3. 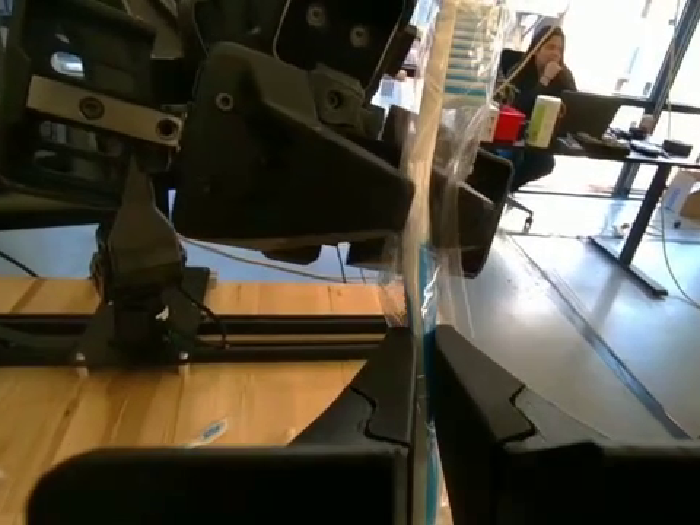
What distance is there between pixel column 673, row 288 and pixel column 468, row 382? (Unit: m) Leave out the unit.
3.422
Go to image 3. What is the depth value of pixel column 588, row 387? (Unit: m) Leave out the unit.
1.919
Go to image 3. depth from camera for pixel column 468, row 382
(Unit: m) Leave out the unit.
0.074
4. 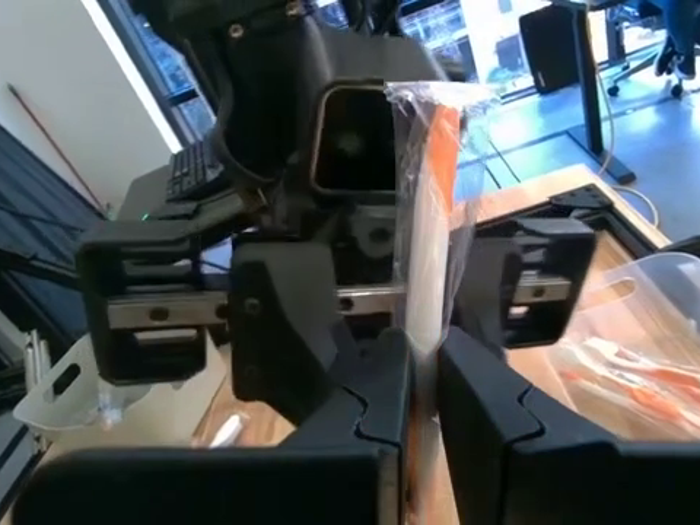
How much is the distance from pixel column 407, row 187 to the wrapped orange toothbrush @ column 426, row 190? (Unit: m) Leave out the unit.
0.004
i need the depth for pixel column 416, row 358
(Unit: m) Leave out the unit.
0.093
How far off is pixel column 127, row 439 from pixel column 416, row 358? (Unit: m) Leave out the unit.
0.496
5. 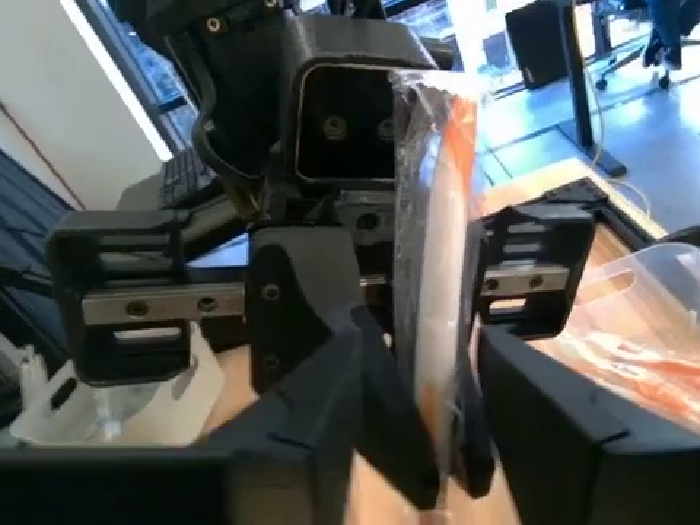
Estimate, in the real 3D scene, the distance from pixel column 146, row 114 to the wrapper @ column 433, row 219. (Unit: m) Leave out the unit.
3.788
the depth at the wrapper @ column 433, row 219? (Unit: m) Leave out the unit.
0.093
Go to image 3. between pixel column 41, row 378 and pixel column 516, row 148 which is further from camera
pixel column 516, row 148
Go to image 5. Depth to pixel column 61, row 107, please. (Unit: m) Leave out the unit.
3.256
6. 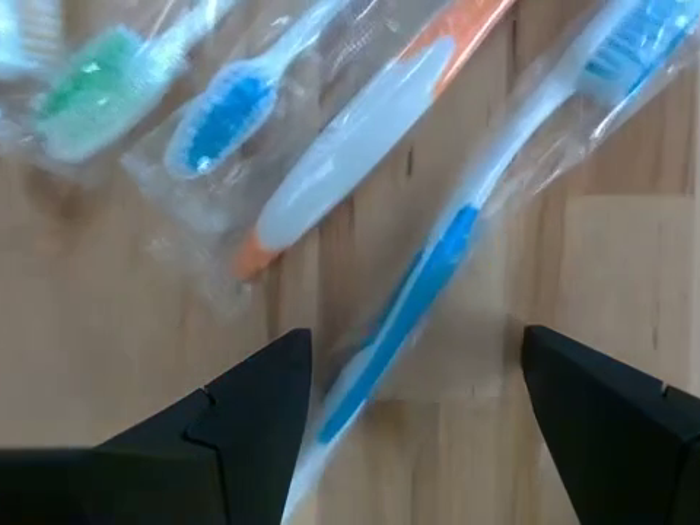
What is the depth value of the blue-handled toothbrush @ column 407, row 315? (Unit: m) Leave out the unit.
0.105
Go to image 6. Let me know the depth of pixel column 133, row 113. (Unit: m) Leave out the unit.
0.111
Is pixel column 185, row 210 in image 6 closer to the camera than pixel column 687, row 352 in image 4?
Yes.
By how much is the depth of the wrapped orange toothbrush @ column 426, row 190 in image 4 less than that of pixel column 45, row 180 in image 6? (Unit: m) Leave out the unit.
0.027
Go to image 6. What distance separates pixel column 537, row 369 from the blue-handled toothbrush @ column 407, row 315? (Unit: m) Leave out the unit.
0.030
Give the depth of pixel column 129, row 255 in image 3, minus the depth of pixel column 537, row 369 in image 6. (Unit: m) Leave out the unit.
0.406
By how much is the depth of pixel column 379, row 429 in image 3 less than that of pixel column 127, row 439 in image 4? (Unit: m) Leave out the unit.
0.434
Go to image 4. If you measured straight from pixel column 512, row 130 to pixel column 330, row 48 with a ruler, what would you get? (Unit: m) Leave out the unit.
3.277
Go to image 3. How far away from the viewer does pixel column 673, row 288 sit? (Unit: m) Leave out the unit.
2.832
